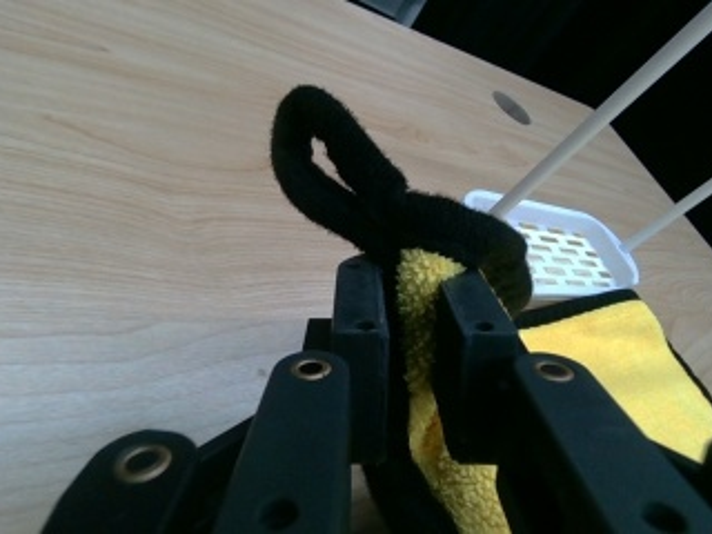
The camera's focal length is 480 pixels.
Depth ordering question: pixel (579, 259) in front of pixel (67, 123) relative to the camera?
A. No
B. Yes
A.

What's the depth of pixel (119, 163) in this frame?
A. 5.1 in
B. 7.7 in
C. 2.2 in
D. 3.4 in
B.

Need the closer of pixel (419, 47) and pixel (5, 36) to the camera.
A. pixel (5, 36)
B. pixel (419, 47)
A.

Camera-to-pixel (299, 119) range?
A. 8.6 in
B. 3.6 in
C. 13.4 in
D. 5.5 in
B.

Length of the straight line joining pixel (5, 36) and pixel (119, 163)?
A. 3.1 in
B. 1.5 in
A.

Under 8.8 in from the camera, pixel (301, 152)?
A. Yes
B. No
A.

